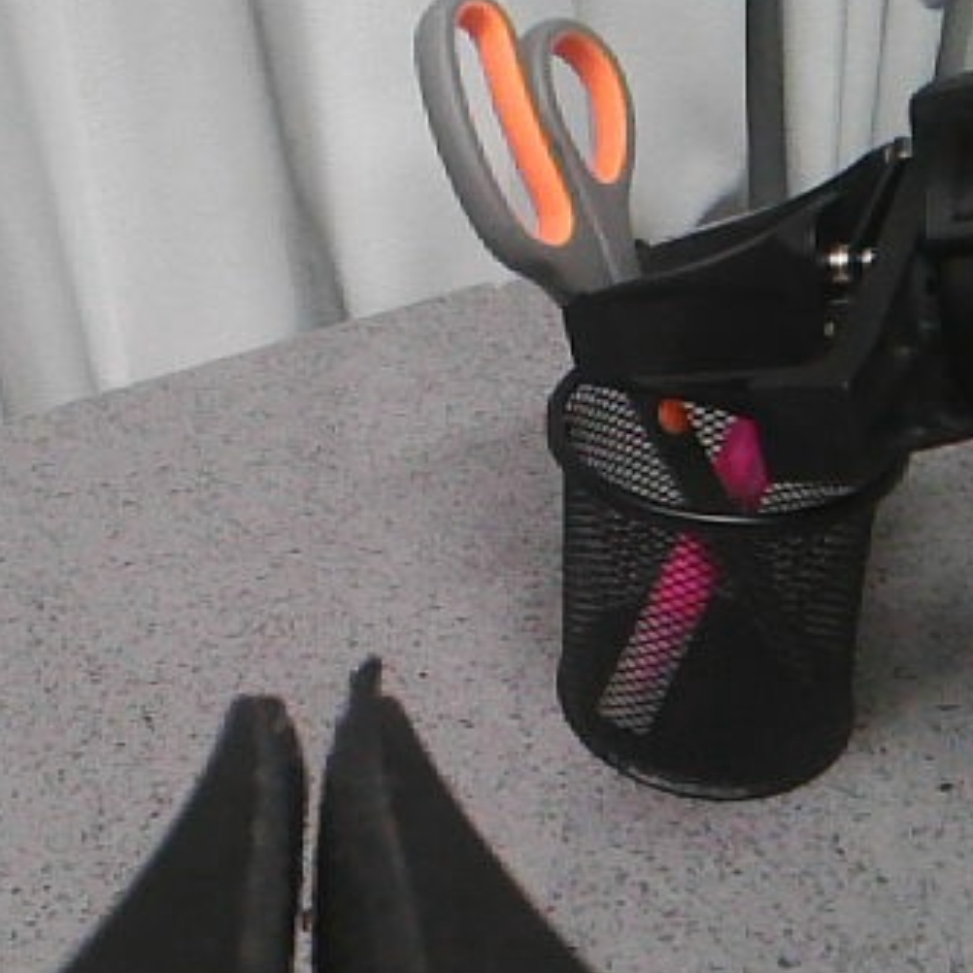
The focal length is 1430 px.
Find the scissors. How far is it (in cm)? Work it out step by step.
Location: (575, 246)
Edges: (494, 2), (590, 292)
Size in the image = sqrt((590 - 494)^2 + (292 - 2)^2) = 305 px
True size: about 7.5 cm
Depth = focal length * true size / size in the image = 1430 * 7.5 / 305 = 35.2 cm
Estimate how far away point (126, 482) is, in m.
0.53
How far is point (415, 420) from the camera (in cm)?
54.8
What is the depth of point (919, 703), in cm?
40.3
